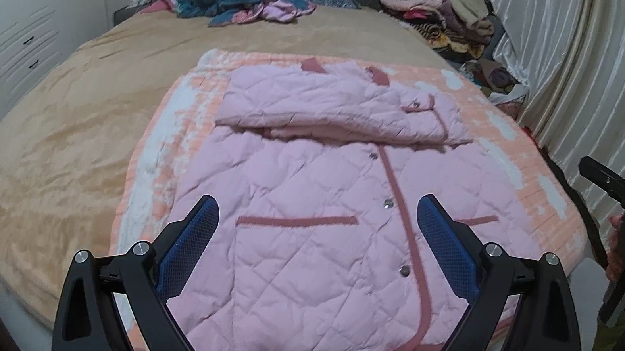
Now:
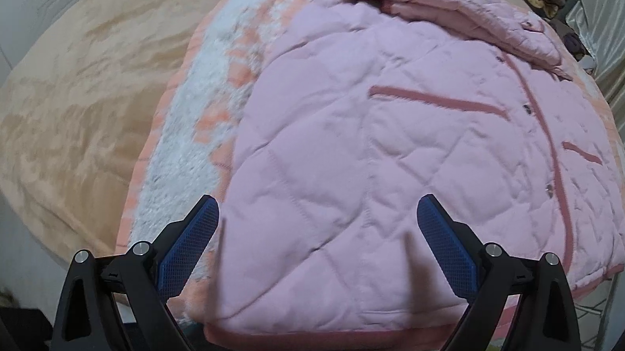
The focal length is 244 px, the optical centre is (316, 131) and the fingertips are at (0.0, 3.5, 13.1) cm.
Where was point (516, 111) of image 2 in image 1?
[368, 212]
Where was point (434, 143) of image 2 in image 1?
[275, 256]
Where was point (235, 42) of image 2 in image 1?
[155, 180]
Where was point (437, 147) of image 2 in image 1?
[278, 258]
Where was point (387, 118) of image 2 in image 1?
[245, 241]
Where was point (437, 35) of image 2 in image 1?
[308, 152]
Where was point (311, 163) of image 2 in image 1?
[198, 272]
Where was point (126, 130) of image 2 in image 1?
[94, 242]
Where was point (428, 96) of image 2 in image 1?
[279, 220]
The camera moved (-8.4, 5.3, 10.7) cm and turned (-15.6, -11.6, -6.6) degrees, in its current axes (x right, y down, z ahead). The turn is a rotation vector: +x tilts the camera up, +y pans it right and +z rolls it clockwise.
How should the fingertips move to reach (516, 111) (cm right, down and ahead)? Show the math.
In image 1: (368, 212)
Lens distortion: too large to triangulate
Depth ≈ 19.0 cm
Right of the camera ≈ 20.7 cm
Down from the camera ≈ -2.2 cm
Offset = (right, down, depth) - fingertips = (20.7, -2.2, 19.0) - (0.0, 3.5, 13.1) = (20.7, -5.7, 5.9) cm
Would the fingertips close on that exact spot? no
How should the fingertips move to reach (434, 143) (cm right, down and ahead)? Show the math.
In image 1: (275, 256)
Lens distortion: too large to triangulate
Depth ≈ 15.6 cm
Right of the camera ≈ 8.2 cm
Down from the camera ≈ 0.8 cm
Offset = (right, down, depth) - fingertips = (8.2, 0.8, 15.6) - (0.0, 3.5, 13.1) = (8.2, -2.7, 2.5) cm
Would the fingertips close on that exact spot? no
